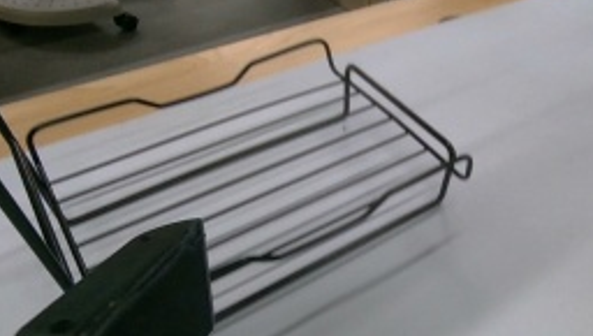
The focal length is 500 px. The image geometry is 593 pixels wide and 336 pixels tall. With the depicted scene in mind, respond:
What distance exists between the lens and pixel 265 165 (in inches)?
13.50

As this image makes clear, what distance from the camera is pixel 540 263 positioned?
0.880 feet

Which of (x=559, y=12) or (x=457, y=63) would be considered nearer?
(x=457, y=63)

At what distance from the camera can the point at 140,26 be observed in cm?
183.5

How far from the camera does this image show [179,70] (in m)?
0.468

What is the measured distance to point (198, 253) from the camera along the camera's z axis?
0.090 meters

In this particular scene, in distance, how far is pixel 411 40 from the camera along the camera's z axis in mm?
463

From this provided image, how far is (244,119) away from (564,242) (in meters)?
0.236

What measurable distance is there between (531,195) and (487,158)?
0.043 meters

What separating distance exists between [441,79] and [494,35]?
3.99 inches

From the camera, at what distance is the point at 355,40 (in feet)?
1.637

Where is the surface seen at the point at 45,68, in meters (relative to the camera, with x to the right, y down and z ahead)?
(-0.730, -0.288, 1.645)

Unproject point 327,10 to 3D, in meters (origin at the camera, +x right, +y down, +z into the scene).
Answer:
(0.123, -0.580, 1.918)

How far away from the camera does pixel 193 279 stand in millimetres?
89

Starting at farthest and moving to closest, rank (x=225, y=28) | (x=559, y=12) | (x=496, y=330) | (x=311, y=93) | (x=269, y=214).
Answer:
(x=225, y=28), (x=559, y=12), (x=311, y=93), (x=269, y=214), (x=496, y=330)

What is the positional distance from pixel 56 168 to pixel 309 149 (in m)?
0.162

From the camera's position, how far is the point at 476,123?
0.367 metres

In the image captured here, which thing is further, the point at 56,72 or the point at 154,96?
the point at 56,72

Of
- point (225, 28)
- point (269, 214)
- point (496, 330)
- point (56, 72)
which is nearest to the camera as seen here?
point (496, 330)

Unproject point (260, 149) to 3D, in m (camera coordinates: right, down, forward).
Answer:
(-0.023, -0.012, 0.357)

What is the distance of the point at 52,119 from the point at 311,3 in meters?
1.666

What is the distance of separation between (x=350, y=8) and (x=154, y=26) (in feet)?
2.257

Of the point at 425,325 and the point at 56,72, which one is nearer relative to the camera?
the point at 425,325
